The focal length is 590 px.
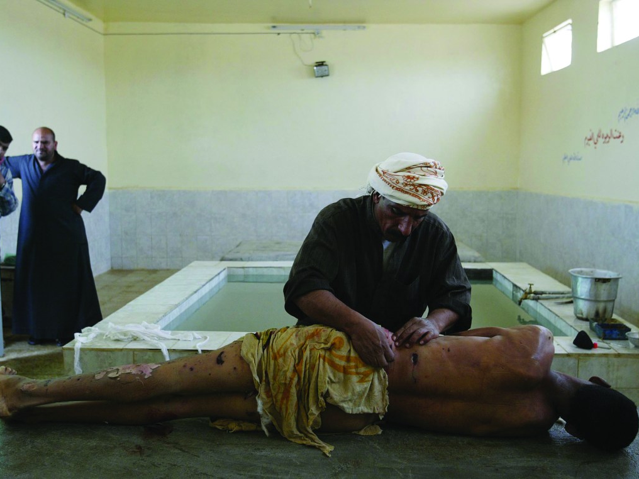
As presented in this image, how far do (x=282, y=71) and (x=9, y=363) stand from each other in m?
4.96

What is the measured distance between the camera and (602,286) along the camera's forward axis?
10.9 feet

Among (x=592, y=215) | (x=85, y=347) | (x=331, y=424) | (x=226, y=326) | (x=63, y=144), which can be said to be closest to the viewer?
(x=331, y=424)

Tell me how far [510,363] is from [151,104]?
6692 millimetres

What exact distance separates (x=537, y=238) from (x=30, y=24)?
5792 mm

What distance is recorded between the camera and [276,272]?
525 cm

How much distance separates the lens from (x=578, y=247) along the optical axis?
5650mm

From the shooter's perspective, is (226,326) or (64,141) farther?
(64,141)

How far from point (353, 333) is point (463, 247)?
4.39 metres

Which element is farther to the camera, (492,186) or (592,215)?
(492,186)

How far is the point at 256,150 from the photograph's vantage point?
7.66 metres

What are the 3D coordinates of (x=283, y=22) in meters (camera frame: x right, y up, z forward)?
(-0.44, 2.70, 7.35)

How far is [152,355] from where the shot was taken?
290 cm

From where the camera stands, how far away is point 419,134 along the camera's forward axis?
7.62 m

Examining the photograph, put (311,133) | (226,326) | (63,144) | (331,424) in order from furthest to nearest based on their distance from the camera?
1. (311,133)
2. (63,144)
3. (226,326)
4. (331,424)

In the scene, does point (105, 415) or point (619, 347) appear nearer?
point (105, 415)

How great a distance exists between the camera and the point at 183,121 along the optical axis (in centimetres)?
763

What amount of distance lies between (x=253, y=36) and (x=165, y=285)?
4.28 meters

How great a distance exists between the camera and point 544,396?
6.66 ft

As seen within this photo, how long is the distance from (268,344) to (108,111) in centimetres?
649

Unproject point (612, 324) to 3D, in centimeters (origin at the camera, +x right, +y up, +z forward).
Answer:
(154, -45, 312)

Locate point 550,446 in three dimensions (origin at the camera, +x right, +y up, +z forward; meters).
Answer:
(0.78, -0.70, 2.00)

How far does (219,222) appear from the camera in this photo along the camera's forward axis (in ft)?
25.4
